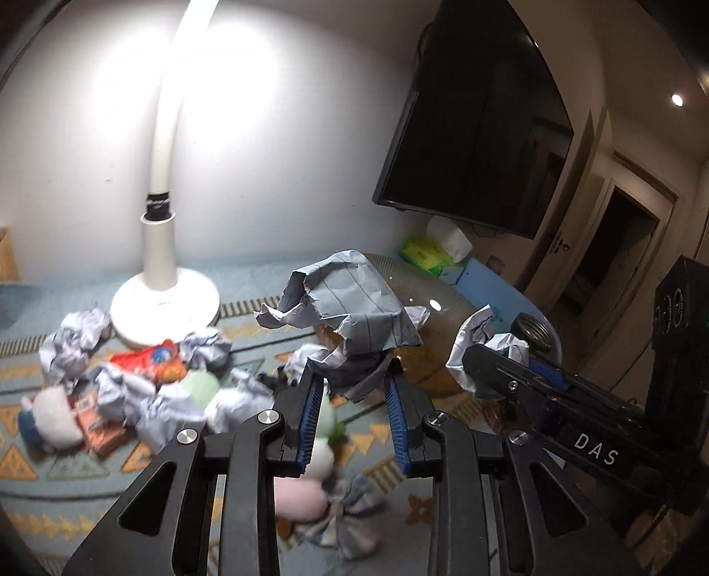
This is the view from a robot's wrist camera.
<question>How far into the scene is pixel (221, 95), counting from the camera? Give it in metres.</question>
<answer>Around 0.257 metres.</answer>
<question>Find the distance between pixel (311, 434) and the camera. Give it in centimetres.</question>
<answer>I'd say 8.2 centimetres.</answer>
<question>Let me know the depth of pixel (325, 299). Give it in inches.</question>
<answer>Roughly 4.0 inches.</answer>
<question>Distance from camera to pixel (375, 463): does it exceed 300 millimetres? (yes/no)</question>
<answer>No</answer>
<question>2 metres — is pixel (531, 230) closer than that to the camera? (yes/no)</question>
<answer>Yes</answer>
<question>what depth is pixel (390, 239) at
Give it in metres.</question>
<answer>Somewhere near 0.625 metres.</answer>
